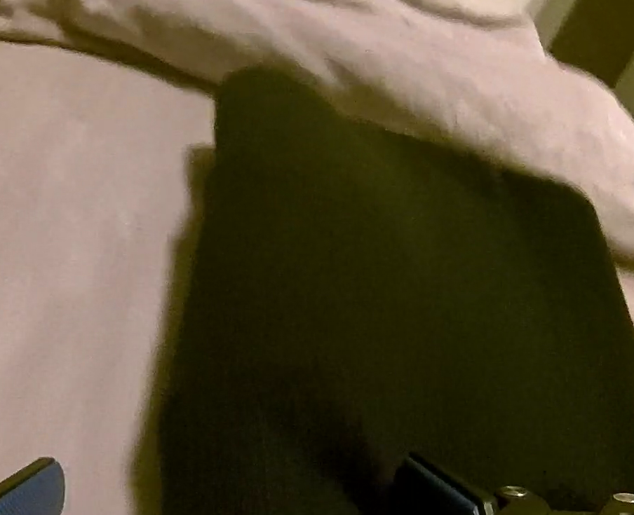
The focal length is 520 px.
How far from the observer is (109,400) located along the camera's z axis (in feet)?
0.56

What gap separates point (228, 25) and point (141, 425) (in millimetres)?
336

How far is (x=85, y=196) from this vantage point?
0.830 ft

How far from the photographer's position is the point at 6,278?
19.0 centimetres

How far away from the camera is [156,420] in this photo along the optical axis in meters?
0.17

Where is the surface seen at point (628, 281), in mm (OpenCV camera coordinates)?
(373, 13, 546)

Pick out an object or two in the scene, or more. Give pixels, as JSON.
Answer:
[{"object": "black garment", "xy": [403, 307]}]

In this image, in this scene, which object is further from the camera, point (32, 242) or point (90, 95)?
point (90, 95)

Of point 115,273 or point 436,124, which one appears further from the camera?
point 436,124

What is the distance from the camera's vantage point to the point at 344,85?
425mm

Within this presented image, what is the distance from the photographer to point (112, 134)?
12.20 inches

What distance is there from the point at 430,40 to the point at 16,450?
0.52m

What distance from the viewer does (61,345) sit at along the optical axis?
178 mm

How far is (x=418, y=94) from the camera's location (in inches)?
17.23

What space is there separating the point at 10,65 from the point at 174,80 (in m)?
0.14

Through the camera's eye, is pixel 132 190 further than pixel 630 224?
No

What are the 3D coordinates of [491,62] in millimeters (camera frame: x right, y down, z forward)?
(195, -217, 527)

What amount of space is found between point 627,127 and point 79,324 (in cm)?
65.7
